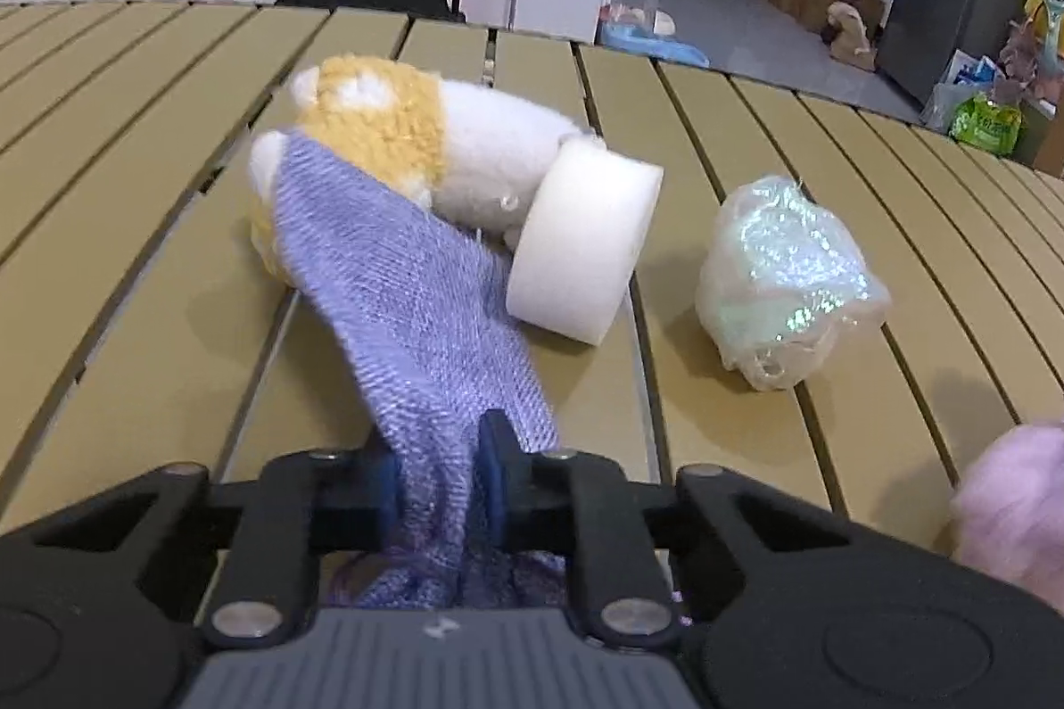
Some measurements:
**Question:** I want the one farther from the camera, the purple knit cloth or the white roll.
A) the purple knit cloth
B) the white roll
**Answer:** B

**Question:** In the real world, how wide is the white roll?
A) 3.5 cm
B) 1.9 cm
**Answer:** A

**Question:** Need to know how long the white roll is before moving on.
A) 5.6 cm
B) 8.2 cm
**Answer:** A

